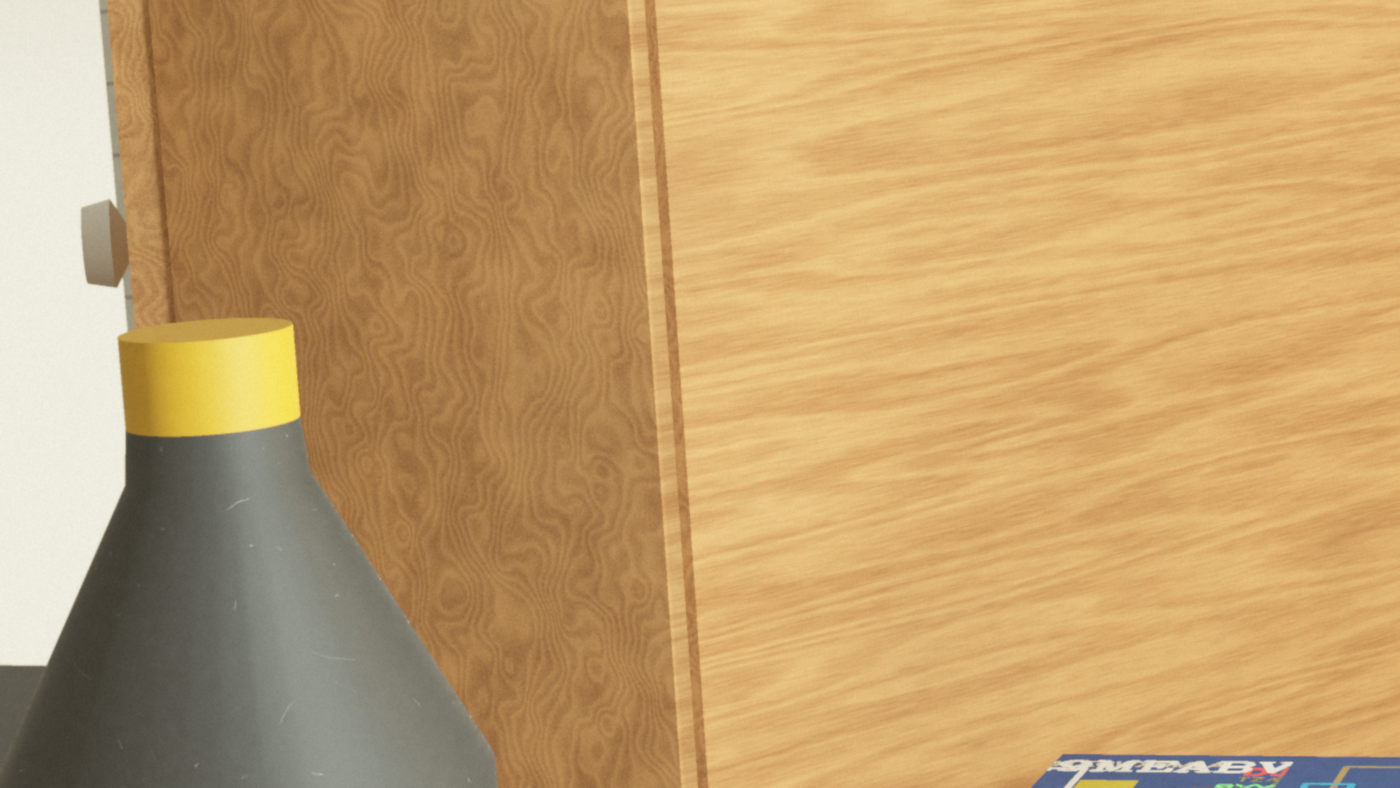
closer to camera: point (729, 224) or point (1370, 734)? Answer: point (729, 224)
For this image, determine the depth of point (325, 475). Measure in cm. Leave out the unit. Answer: 100.6
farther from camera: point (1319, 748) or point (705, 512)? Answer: point (1319, 748)
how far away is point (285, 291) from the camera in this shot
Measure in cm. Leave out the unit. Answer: 100.7
